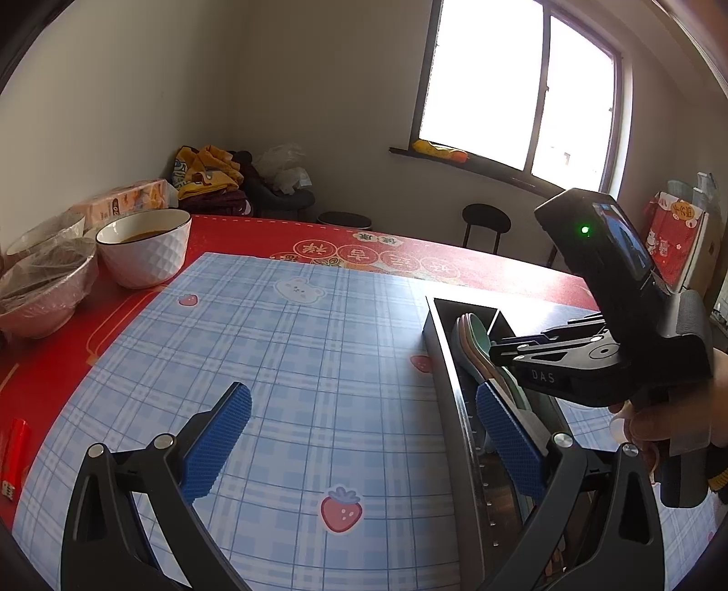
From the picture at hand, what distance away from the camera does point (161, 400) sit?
16.7 centimetres

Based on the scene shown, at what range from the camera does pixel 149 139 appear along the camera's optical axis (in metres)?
0.548

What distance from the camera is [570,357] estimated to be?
0.108m

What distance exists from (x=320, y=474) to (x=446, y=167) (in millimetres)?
1300

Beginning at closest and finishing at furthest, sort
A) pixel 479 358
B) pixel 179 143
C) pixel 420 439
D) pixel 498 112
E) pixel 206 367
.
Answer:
pixel 420 439 < pixel 206 367 < pixel 479 358 < pixel 179 143 < pixel 498 112

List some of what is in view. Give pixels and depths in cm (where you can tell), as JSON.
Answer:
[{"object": "red lighter", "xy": [14, 455]}, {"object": "red tablecloth", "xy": [455, 268], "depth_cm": 48.8}, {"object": "green spoon", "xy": [478, 330], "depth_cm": 25.6}, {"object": "white bowl", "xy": [146, 246], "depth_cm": 24.7}, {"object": "long steel utensil tray", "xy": [444, 364], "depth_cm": 21.3}, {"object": "tissue pack", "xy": [128, 200]}]

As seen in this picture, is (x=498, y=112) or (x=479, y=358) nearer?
(x=479, y=358)

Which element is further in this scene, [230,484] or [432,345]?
[432,345]

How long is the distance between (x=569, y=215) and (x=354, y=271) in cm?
32.5

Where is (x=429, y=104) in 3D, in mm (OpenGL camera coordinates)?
(333, 975, -1104)

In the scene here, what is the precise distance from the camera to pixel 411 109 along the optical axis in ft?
3.344

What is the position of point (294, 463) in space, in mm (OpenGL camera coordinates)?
(-43, -103, -155)

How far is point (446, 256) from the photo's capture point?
20.95 inches

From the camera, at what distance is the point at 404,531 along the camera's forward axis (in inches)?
4.83

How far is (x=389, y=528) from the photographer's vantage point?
12.4cm

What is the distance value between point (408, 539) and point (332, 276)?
1.063 ft

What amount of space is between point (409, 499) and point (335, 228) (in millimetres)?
521

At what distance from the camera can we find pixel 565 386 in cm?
10.4
